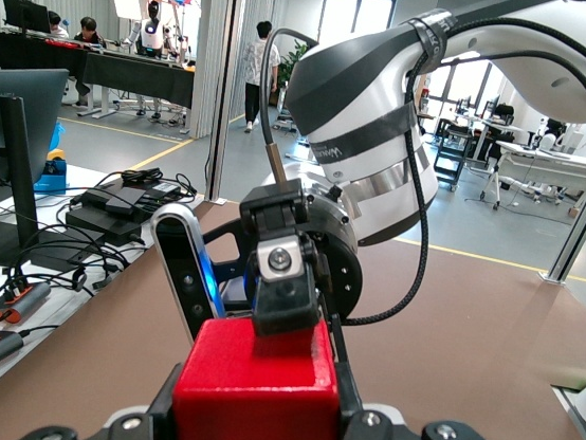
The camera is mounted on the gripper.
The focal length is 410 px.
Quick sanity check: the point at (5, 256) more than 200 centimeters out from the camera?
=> no
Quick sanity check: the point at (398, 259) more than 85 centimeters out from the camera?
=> yes
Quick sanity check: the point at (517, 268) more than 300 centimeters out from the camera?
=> no
